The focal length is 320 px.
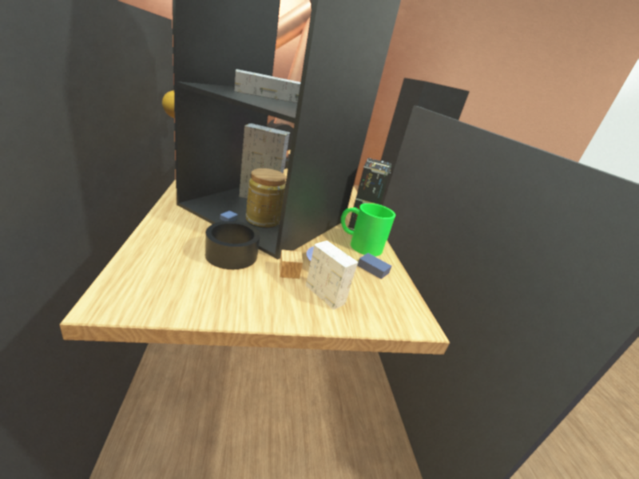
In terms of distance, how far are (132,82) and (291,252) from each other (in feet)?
2.45

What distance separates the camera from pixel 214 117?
2.360ft

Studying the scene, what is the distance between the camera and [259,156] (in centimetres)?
77.0

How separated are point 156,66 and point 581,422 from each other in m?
2.22

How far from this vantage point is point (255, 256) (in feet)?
1.93

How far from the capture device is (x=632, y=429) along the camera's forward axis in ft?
4.69

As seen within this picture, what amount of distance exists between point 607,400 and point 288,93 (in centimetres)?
202.3

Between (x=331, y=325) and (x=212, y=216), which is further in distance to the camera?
(x=212, y=216)

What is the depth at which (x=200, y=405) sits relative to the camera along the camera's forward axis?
1.15 m

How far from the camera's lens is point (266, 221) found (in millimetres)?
691

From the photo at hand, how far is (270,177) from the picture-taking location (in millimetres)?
661

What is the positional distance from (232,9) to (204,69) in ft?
0.43

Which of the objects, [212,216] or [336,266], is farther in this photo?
[212,216]

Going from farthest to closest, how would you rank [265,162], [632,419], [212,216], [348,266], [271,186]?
[632,419] > [265,162] > [212,216] > [271,186] > [348,266]

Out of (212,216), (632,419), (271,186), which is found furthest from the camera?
(632,419)

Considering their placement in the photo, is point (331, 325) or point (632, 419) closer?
point (331, 325)

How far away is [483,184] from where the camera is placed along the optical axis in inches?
36.95

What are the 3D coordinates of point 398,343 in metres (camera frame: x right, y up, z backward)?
(0.122, -0.161, -0.496)

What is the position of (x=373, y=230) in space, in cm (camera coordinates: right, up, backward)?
(11.3, 1.9, -67.2)

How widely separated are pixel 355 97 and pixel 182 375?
117.7 centimetres

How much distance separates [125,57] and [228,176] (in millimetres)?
424

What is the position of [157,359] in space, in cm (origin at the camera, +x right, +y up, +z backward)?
(-64.5, -48.0, -127.9)

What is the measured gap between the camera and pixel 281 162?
0.77 m
